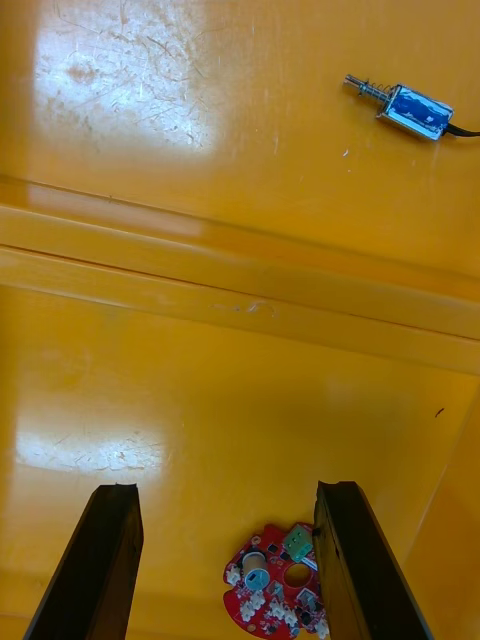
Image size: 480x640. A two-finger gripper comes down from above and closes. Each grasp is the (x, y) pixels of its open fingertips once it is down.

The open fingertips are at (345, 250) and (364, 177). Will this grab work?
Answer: No

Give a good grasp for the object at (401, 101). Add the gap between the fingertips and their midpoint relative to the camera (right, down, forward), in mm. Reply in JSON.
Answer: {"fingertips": [[376, 145], [415, 67]], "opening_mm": 38, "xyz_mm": [80, -99, 190]}

